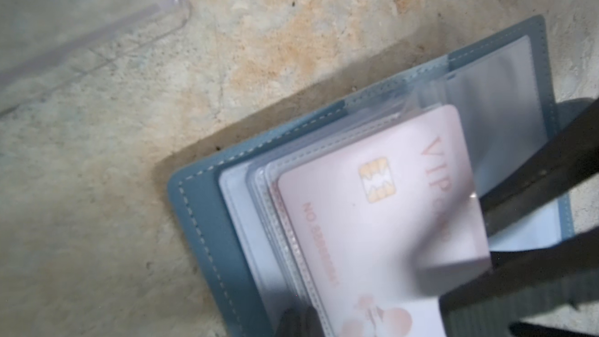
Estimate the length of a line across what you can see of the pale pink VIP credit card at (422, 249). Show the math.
True size: about 5.5 cm
Edges: (316, 295), (483, 224)
Size in pixels = sqrt((483 - 316)^2 + (295 - 224)^2) = 181 px
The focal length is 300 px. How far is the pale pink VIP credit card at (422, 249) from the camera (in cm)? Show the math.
Depth = focal length * true size / size in pixels = 300 * 5.5 / 181 = 9.1 cm
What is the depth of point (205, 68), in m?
0.090
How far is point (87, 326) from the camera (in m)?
0.078
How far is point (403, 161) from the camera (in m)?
0.087
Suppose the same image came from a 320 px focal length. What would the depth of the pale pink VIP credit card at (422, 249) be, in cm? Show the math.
Depth = focal length * true size / size in pixels = 320 * 5.5 / 181 = 9.7 cm
